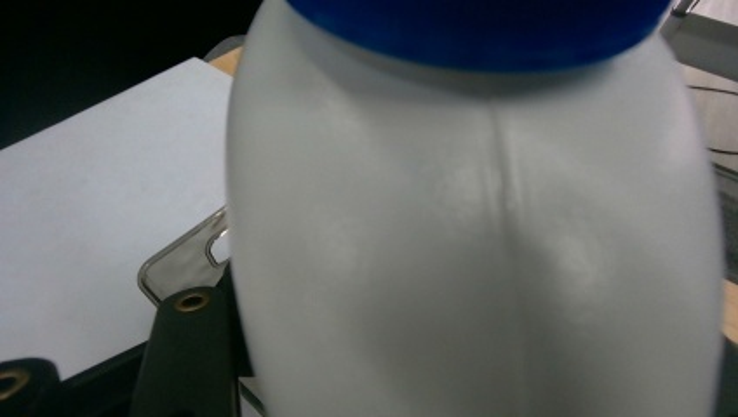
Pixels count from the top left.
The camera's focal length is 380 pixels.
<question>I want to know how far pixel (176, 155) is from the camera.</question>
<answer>Maybe 33.5 cm.</answer>
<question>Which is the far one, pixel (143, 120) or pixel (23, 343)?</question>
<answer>Pixel (143, 120) is deeper.</answer>
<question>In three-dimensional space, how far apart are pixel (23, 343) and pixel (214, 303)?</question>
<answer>The distance is about 24.8 cm.</answer>
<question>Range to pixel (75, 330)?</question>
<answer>23.7 cm or so.</answer>
